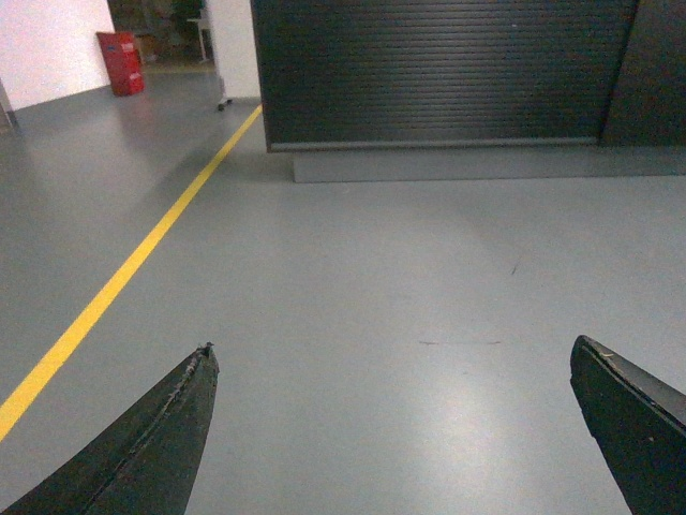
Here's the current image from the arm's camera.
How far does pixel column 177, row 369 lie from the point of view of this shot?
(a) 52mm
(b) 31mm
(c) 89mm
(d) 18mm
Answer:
c
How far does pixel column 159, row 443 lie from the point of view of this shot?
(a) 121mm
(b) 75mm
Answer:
b
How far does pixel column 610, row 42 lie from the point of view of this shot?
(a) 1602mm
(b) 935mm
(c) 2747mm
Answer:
a
